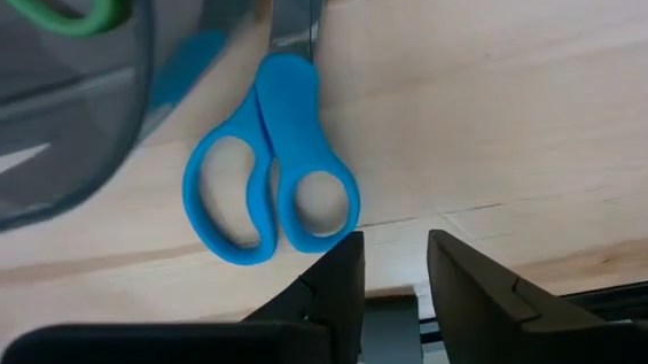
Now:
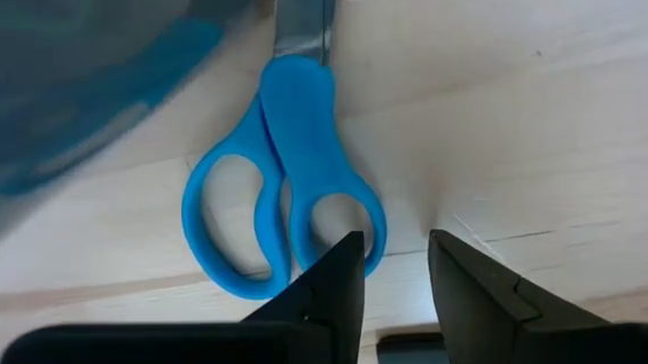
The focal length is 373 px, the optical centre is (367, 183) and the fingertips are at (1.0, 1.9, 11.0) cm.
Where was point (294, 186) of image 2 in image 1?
[282, 164]
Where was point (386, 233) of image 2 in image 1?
[359, 207]
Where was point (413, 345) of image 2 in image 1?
[385, 305]
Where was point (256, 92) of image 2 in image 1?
[252, 84]
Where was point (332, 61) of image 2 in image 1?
[317, 59]
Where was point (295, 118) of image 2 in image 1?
[285, 106]
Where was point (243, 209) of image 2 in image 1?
[237, 184]
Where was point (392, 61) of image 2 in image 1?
[368, 60]
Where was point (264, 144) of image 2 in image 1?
[258, 128]
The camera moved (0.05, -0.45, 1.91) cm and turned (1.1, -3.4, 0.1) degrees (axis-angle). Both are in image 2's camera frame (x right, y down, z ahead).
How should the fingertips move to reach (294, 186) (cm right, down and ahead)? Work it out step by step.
In image 1: (282, 164)
Lens distortion: small
Without the rotation = (282, 164) rotated by (-1.1, 3.4, -0.1) degrees = (305, 171)
Shift in y = 171 - 186 = -15 px
Pixels from centre = 171 - 183 = -12 px
Depth = (focal length · move down - pixels from centre · move ahead) / shift = (373 · (-0.45) - (-12) · 1.91) / (-15) = (-167.85 - (-22.92)) / (-15) = -144.93 / (-15) = 9.7 cm
Right of the camera = (x - centre x) · depth / focal length = (294 - 367) · 9.7 / 373 = -1.9 cm
Down from the camera = (y - centre y) · depth / focal length = (186 - 183) · 9.7 / 373 = 0.1 cm
From the fingertips = (right, down, depth) - fingertips = (-1.9, 0.1, 9.7) - (1.0, 1.9, 11.0) = (-2.9, -1.8, -1.3) cm
Between the fingers? no
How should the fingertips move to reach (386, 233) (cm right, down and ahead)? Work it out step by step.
In image 1: (359, 207)
Lens distortion: small
Without the rotation = (359, 207) rotated by (-1.1, 3.4, -0.1) degrees = (381, 214)
Shift in y = 214 - 233 = -19 px
Pixels from centre = 214 - 183 = 31 px
Depth = (focal length · move down - pixels from centre · move ahead) / shift = (373 · (-0.45) - 31 · 1.91) / (-19) = (-167.85 - 59.21) / (-19) = -227.06 / (-19) = 12.0 cm
Right of the camera = (x - centre x) · depth / focal length = (386 - 367) · 12.0 / 373 = 0.6 cm
Down from the camera = (y - centre y) · depth / focal length = (233 - 183) · 12.0 / 373 = 1.6 cm
From the fingertips = (right, down, depth) - fingertips = (0.6, 1.6, 12.0) - (1.0, 1.9, 11.0) = (-0.4, -0.3, 1.0) cm
Between the fingers? maybe
